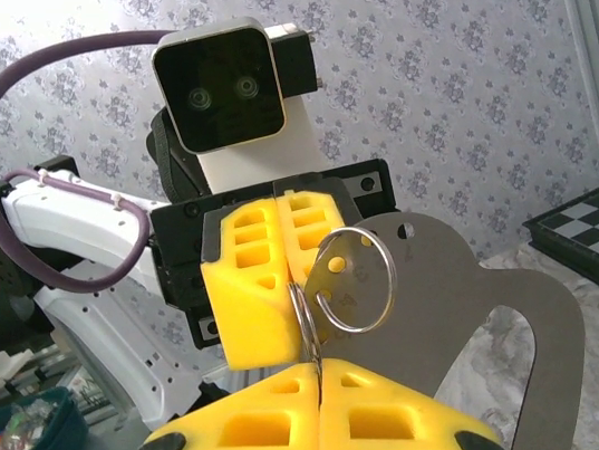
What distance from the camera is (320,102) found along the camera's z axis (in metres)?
0.72

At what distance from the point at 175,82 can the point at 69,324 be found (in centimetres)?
38.5

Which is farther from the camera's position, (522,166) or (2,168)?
(522,166)

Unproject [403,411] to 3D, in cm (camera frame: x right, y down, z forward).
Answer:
(1.7, 3.1, 7.1)

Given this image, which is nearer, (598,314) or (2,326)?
(2,326)

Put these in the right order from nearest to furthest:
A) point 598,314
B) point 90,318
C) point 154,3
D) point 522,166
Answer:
1. point 90,318
2. point 598,314
3. point 154,3
4. point 522,166

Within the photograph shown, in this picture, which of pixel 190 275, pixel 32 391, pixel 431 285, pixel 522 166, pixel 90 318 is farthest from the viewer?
pixel 32 391

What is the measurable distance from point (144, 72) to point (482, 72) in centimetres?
56.1

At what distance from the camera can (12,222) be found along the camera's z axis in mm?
391

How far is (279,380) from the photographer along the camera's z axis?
83mm

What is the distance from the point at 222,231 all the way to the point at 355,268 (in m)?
0.05

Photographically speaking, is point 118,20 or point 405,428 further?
point 118,20

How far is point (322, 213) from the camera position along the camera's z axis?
142mm

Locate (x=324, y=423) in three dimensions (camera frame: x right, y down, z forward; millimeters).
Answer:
(4, 31, 67)

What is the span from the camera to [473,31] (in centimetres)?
70.5

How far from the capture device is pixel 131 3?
2.198 feet

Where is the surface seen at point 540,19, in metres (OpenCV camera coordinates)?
(0.403, -0.344, 0.704)

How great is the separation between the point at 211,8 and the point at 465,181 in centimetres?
51.9

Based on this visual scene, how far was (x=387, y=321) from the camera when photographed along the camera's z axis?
10.5cm

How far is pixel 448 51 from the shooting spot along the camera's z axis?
713 millimetres

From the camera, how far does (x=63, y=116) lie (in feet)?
2.34

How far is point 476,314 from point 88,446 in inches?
34.38
